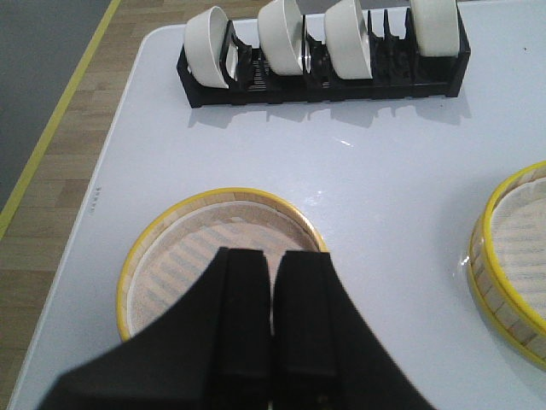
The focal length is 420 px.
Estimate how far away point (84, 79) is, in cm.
219.4
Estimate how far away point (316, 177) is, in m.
0.559
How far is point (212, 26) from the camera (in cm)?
60.8
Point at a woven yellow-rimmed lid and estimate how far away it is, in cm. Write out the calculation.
Location: (173, 251)
Edges: (118, 284), (298, 211)
Size in the image = √((298 − 118)² + (284 − 211)²) = 194 px
Actual size ≈ 20.3 cm
Depth = focal length × actual size ÷ size in the image = 420 × 20.3 ÷ 194 = 43.9 cm
